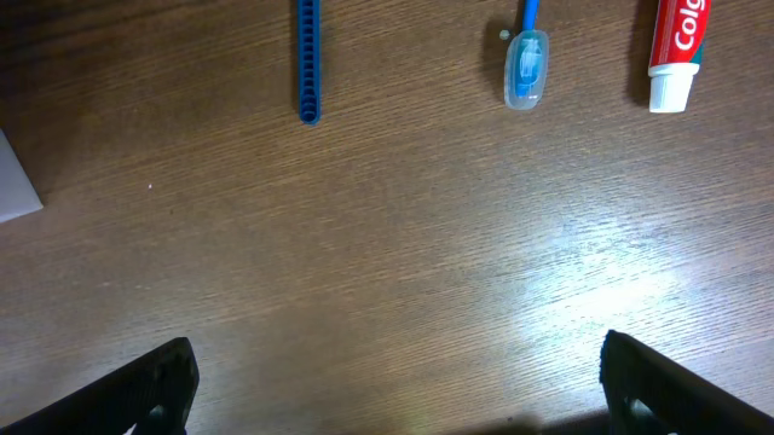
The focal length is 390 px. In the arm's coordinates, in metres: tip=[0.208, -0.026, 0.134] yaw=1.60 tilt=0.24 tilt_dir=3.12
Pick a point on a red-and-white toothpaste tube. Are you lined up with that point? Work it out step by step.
Red-and-white toothpaste tube: pixel (665, 68)
Where the gripper would land: (381, 228)
Offset right in the picture ~ 0.148 m
Offset up in the picture ~ 0.092 m
Picture right, in the arm's axes = (cos(yaw), sin(yaw)) = (cos(1.60), sin(1.60)) = (-0.029, 1.000)
Picture up, in the arm's axes = (-sin(yaw), cos(yaw)) = (-1.000, -0.029)
Move = offset right * picture right + offset up * picture up = 0.148 * (-0.029, 1.000) + 0.092 * (-1.000, -0.029) = (-0.096, 0.145) m
Target = tip + move = (0.208, -0.026) + (-0.096, 0.145) = (0.112, 0.119) m
Distance to move = sqrt((-0.096)**2 + 0.145**2) = 0.174 m
Lined up (within 0.02 m)? 0.174 >= 0.02, so no
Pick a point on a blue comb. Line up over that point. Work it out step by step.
Blue comb: pixel (310, 82)
Where the gripper would land: (381, 228)
Offset right in the picture ~ -0.040 m
Offset up in the picture ~ 0.083 m
Picture right, in the arm's axes = (cos(yaw), sin(yaw)) = (cos(1.60), sin(1.60)) = (-0.029, 1.000)
Picture up, in the arm's axes = (-sin(yaw), cos(yaw)) = (-1.000, -0.029)
Move = offset right * picture right + offset up * picture up = -0.040 * (-0.029, 1.000) + 0.083 * (-1.000, -0.029) = (-0.082, -0.042) m
Target = tip + move = (0.208, -0.026) + (-0.082, -0.042) = (0.126, -0.068) m
Distance to move = sqrt((-0.082)**2 + (-0.042)**2) = 0.092 m
Lined up already (within 0.02 m)? 0.092 >= 0.02, so no
